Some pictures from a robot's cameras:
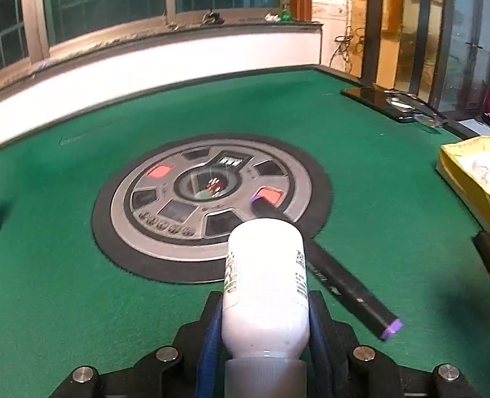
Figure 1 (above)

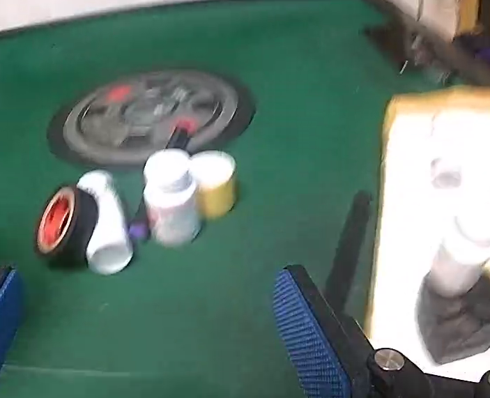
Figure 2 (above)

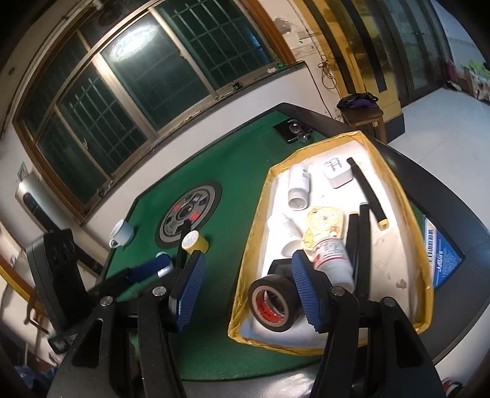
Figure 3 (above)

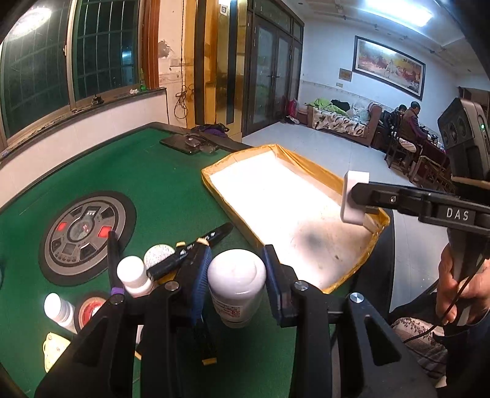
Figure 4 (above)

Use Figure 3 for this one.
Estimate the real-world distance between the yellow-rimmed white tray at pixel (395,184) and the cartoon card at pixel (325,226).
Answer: 9.9 cm
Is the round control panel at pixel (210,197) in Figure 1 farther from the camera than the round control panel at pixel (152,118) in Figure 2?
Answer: no
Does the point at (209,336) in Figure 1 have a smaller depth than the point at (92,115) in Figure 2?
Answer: yes
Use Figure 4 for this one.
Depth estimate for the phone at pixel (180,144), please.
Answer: 51.1 cm
